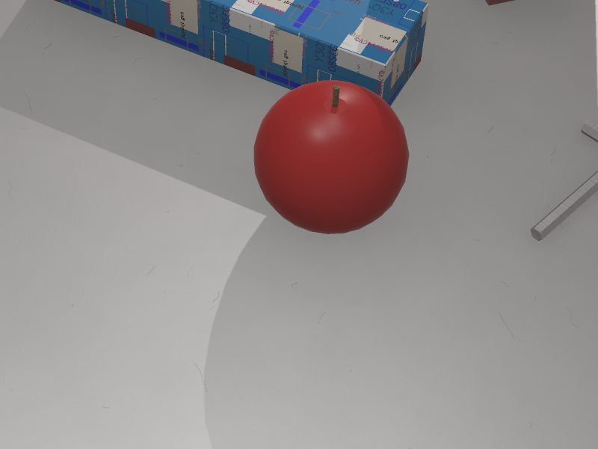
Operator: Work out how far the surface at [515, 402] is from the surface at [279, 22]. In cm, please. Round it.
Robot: 20 centimeters
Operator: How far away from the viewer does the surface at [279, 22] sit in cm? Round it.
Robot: 59 centimeters
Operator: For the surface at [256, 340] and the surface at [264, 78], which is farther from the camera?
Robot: The surface at [264, 78]
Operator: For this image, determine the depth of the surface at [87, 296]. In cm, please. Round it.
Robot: 53 centimeters
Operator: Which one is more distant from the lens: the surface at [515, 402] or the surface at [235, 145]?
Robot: The surface at [235, 145]
